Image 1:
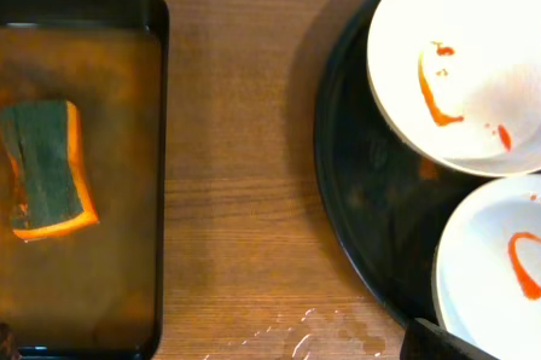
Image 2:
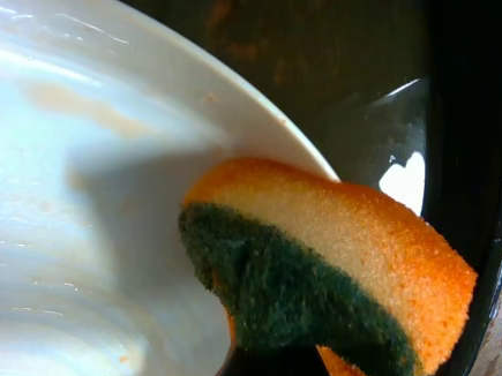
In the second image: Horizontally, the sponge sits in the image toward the right.
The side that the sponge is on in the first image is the left.
